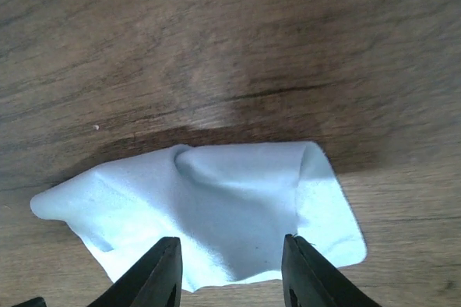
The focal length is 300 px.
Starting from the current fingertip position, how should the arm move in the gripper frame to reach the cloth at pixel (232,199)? right 0.0 centimeters, up 0.5 centimeters, forward 2.2 centimeters
